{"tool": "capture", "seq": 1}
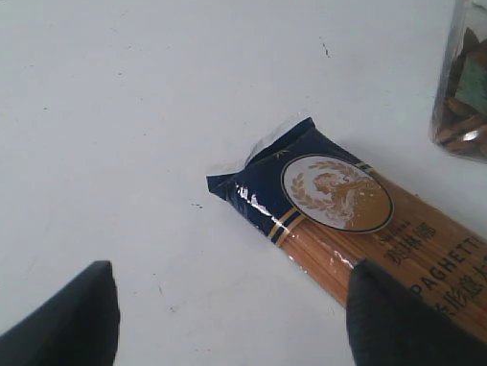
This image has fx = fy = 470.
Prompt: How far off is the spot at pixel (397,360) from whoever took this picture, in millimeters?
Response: 91 mm.

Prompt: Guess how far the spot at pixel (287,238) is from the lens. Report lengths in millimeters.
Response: 278 mm.

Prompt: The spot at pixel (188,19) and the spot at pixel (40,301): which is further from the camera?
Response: The spot at pixel (188,19).

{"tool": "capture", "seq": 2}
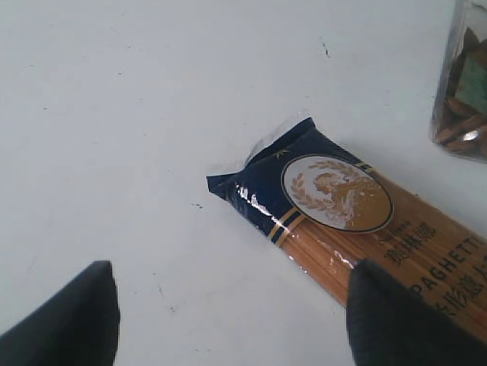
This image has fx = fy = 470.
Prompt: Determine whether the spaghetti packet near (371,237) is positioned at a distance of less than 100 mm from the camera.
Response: No.

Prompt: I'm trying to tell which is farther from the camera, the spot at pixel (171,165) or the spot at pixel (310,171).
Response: The spot at pixel (171,165).

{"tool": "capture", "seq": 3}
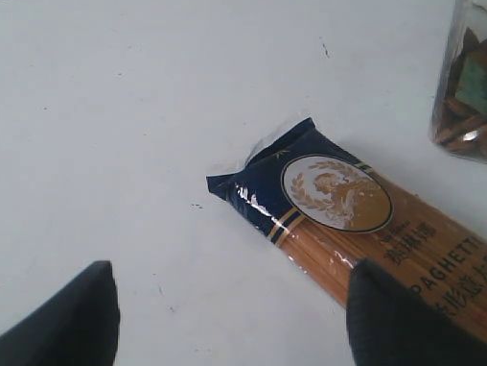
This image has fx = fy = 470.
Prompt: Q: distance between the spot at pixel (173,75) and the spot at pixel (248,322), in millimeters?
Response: 278 mm.

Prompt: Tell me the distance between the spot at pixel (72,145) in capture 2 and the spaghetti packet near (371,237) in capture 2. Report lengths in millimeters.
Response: 258 mm.

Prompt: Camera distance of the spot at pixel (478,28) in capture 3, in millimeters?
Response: 273 mm.

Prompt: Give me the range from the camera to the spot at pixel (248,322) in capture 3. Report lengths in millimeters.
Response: 261 mm.

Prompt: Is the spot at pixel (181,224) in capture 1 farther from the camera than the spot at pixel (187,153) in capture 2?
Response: No.

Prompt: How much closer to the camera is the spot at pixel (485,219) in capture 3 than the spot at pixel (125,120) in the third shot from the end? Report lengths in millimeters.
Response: 116 mm.

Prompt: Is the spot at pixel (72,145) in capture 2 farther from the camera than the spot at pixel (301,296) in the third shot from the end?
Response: Yes.

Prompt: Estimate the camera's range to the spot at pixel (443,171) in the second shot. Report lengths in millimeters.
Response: 327 mm.

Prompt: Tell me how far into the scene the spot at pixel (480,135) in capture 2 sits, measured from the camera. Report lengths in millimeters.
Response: 310 mm.

